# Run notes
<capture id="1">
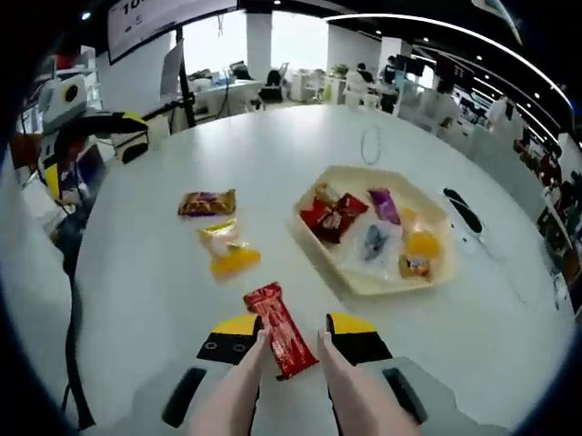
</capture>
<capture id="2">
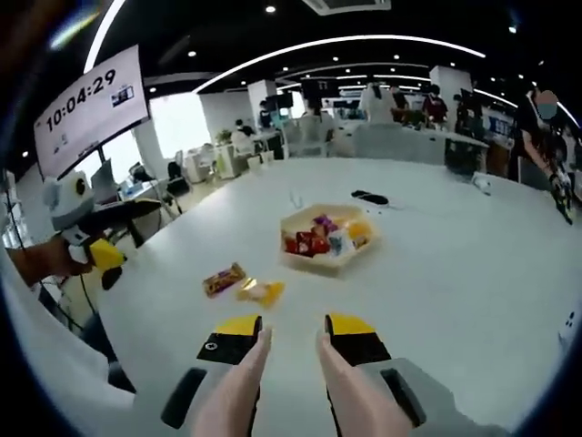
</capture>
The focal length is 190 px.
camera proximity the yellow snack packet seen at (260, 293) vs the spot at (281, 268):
yellow snack packet seen at (260, 293)
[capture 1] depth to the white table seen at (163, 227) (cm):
22
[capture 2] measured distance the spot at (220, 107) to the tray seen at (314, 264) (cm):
634
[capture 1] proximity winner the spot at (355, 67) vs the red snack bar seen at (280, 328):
red snack bar seen at (280, 328)
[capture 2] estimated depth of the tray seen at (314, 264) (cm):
36
